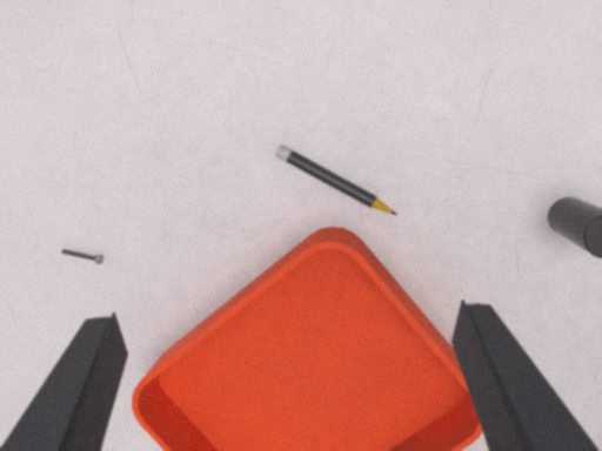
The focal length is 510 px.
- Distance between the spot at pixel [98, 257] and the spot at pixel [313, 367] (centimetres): 18.0 centimeters
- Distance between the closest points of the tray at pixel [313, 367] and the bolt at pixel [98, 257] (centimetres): 8.2 centimeters
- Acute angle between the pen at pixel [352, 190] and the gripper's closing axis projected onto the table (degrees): 29 degrees
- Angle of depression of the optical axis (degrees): 76 degrees
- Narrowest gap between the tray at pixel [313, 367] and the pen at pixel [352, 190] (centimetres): 2.2 centimeters
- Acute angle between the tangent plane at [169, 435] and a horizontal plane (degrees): 90 degrees
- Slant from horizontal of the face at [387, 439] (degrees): 0 degrees
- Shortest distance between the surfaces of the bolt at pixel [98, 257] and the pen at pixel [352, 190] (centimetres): 15.2 centimeters
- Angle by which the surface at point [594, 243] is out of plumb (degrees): 89 degrees
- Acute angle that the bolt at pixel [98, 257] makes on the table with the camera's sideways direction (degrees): 11 degrees
